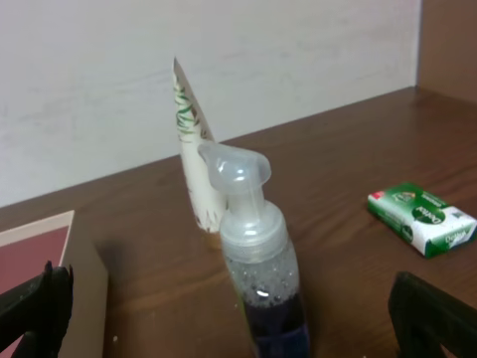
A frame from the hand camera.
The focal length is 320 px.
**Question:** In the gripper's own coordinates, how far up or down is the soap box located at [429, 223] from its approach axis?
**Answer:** down: 9.2 centimeters

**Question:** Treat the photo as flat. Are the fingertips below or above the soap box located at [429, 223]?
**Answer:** below

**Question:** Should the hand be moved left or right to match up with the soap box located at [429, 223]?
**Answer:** right

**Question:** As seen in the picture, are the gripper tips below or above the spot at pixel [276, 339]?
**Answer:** above

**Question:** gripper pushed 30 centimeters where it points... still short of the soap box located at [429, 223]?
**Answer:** no

